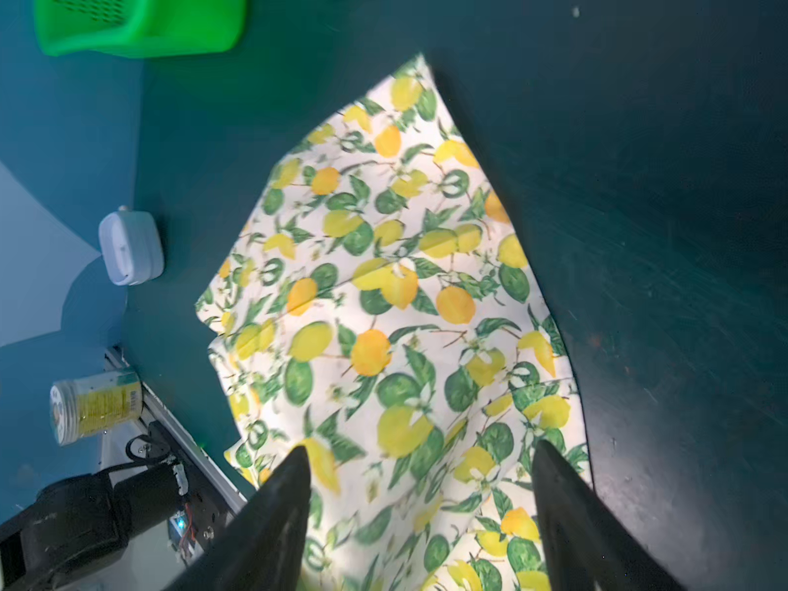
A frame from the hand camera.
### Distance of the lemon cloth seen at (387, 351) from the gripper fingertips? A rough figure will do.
8 centimeters

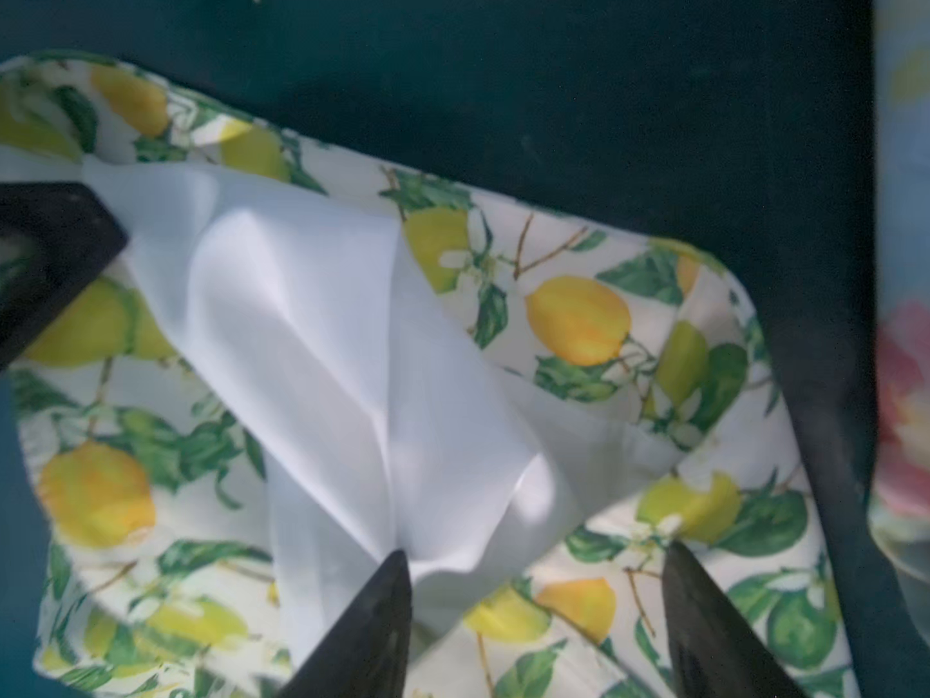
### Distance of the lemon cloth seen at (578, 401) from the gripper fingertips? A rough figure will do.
4 centimeters

